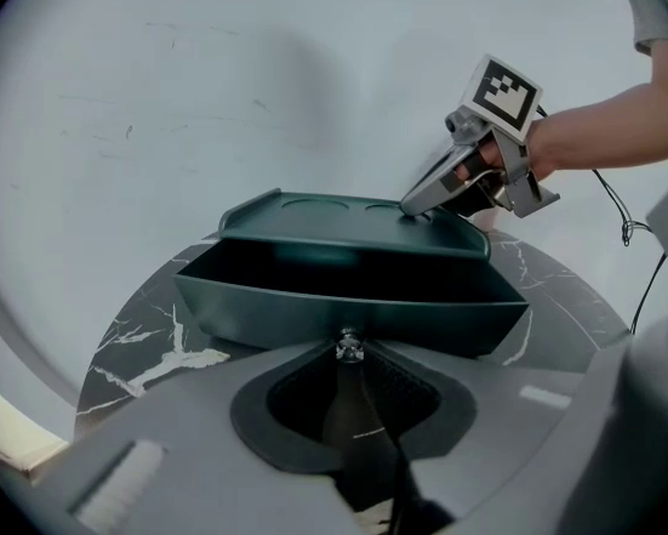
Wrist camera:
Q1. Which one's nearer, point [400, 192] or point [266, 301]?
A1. point [266, 301]

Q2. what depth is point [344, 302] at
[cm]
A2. roughly 10.5 centimetres

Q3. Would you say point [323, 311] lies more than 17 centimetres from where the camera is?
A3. nope

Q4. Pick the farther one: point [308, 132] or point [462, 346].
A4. point [308, 132]

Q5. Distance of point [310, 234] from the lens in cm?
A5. roughly 14.7 centimetres

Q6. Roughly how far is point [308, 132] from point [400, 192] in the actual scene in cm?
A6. roughly 35.6 centimetres

